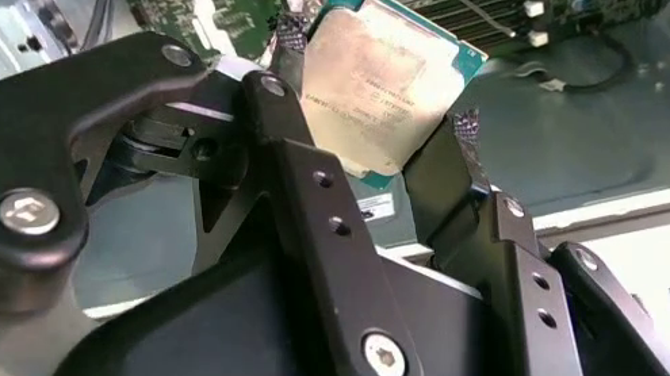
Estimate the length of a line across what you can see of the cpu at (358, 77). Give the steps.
Real span ≈ 4.1 cm
Opposite edges: (306, 47), (438, 125)
Span in pixels = √((438 - 306)² + (125 - 47)²) = 153 px
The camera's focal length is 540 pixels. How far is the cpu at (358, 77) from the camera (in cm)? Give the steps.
Depth = focal length · real span / span in pixels = 540 · 4.1 / 153 = 14.5 cm
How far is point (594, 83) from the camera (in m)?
0.29
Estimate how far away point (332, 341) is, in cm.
6.1
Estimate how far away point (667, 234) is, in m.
0.22
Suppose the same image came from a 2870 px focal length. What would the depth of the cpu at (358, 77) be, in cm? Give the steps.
Depth = focal length · real span / span in pixels = 2870 · 4.1 / 153 = 76.9 cm
